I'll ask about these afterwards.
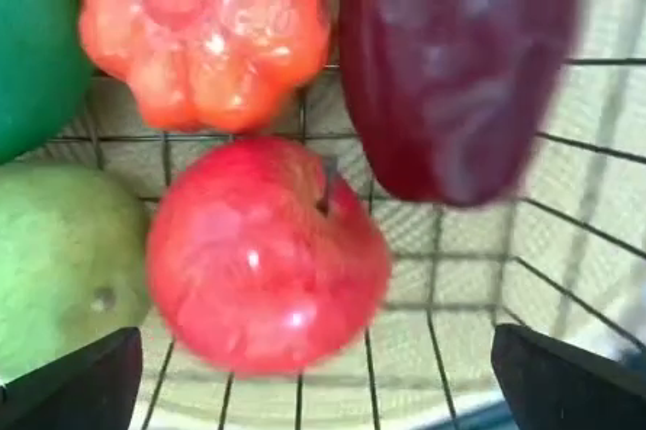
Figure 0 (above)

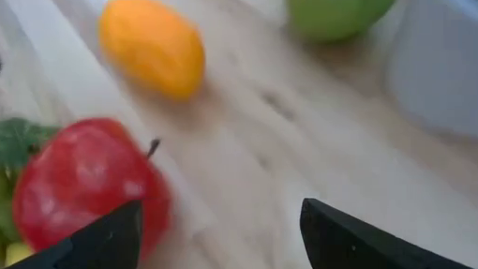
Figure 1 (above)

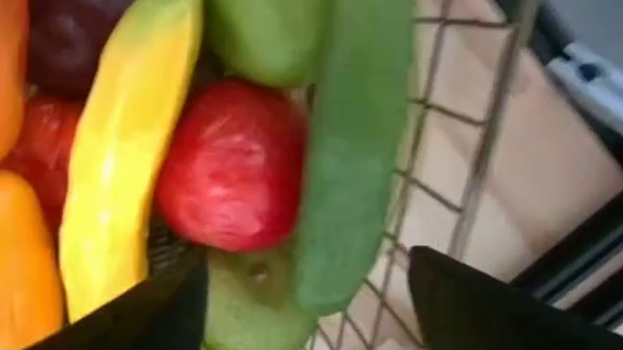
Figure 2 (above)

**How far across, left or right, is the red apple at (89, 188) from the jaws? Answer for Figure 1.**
To line the gripper up with the red apple at (89, 188), it needs to move 5.8 centimeters left.

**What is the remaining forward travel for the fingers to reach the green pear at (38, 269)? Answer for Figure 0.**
The approach depth from the fingertips to the green pear at (38, 269) is about 4.3 centimeters.

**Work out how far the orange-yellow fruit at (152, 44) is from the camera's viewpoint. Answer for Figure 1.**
The orange-yellow fruit at (152, 44) lies at roughly 19.9 centimeters from the camera.

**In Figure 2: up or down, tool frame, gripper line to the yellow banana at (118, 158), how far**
For the arm to point straight at the yellow banana at (118, 158), its up/down shift in the gripper's own frame is 1.3 centimeters up.

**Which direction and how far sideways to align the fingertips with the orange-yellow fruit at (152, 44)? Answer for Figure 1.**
The TCP must translate sideways to align with the orange-yellow fruit at (152, 44), by 3.9 centimeters left.

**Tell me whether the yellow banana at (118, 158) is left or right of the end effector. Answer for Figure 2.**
Relative to the gripper, the yellow banana at (118, 158) is on the left.

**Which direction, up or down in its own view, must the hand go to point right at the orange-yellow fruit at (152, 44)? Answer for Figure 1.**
Seen from the hand camera, aiming at the orange-yellow fruit at (152, 44) calls for a shift up.

